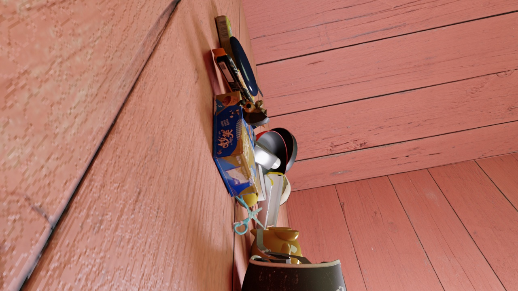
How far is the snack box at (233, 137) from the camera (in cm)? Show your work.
Edge pixels: (226, 93), (239, 196)
Real size ≈ 24.9 cm
Apparent size = √((239 − 226)² + (196 − 93)²) = 104 px
Focal length ≈ 370 px
Depth = focal length × real size / apparent size = 370 × 24.9 / 104 = 88.6 cm
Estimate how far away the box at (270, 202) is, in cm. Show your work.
Edge pixels: (276, 172), (266, 227)
Real size ≈ 18.2 cm
Apparent size = √((276 − 266)² + (227 − 172)²) = 56 px
Depth = focal length × real size / apparent size = 370 × 18.2 / 56 = 120.2 cm
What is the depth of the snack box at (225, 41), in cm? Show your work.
Edge pixels: (224, 15), (233, 61)
Real size ≈ 15.8 cm
Apparent size = √((233 − 224)² + (61 − 15)²) = 47 px
Depth = focal length × real size / apparent size = 370 × 15.8 / 47 = 124.4 cm
